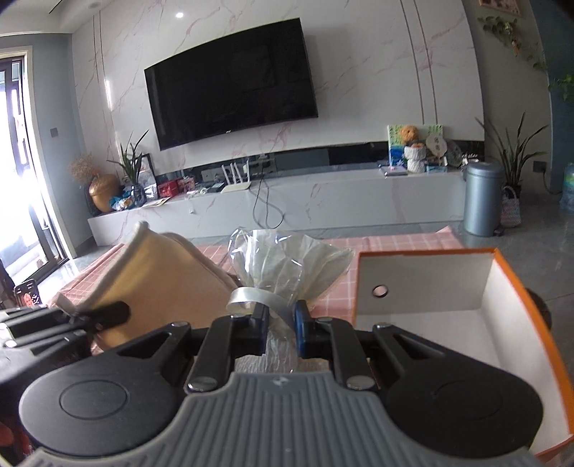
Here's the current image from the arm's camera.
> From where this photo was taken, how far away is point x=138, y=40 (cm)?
155.0 cm
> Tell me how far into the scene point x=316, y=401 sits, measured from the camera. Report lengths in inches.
2.2 in
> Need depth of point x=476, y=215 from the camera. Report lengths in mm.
1236 mm
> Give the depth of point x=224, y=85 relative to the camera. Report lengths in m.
1.531 m
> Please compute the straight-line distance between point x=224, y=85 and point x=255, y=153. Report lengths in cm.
53.4 cm
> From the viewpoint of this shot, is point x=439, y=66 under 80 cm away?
No
